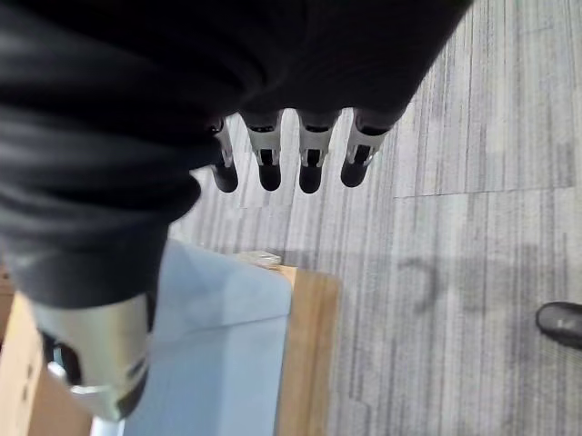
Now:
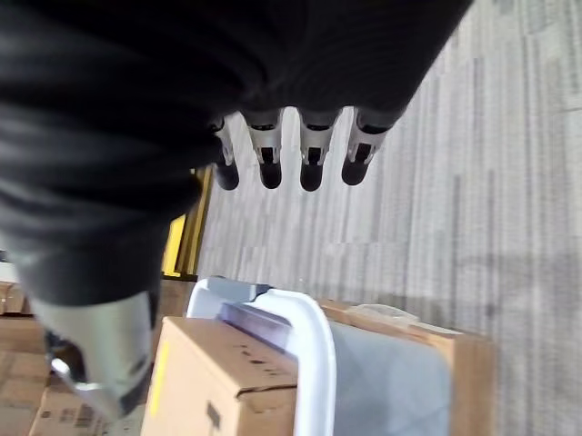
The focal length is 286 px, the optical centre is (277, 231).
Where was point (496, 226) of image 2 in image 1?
[348, 191]
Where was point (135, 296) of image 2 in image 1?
on the gripper
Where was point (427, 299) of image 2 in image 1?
[300, 253]
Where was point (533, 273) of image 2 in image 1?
[368, 225]
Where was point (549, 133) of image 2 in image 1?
hidden
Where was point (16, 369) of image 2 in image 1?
out of view
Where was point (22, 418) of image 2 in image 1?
out of view
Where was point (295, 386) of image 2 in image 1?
hidden
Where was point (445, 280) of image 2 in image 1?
[312, 236]
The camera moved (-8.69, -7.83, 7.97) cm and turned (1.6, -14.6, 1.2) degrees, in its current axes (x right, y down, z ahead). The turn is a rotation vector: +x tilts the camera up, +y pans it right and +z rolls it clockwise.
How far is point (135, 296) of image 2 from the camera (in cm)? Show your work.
In image 1: it moves with the camera, so can't triangulate
Depth by eye ≈ 5.7 cm
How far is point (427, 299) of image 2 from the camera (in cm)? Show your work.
In image 1: (300, 253)
Lens distortion: small
Without the rotation = (300, 253) rotated by (-1.6, 14.6, -1.2) degrees = (377, 261)
Shift in x = 377 - 427 = -50 px
Pixels from centre = 377 - 277 = 100 px
Depth = (focal length × move right - pixels from centre × move ahead) / shift = (286 × (-8.69) - 100 × 7.97) / (-50) = (-2485.34 - 797) / (-50) = -3282.34 / (-50) = 65.6 cm
